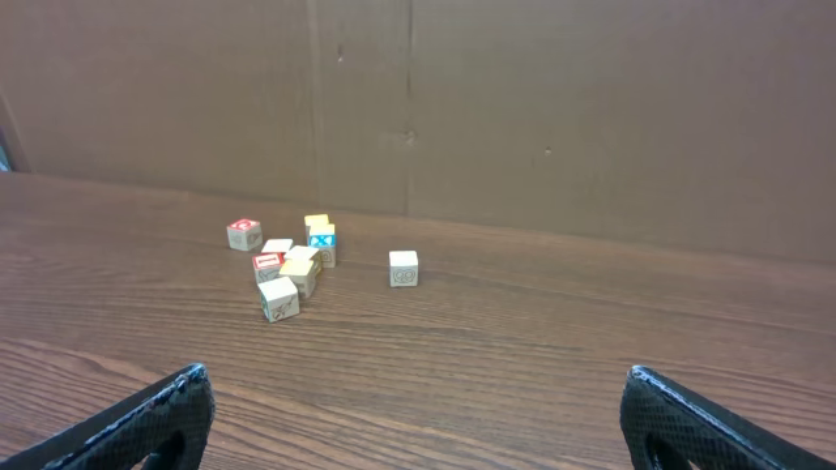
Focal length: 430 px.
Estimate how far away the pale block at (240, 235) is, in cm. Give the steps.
True span ≈ 4.1 cm
Endpoints: (227, 235), (261, 235)
Span in the image = 261 - 227 = 34 px
Distance = focal length · true span / span in the image = 430 · 4.1 / 34 = 51.9 cm
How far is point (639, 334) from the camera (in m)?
0.402
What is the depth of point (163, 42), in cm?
63.7
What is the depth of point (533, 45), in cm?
51.3
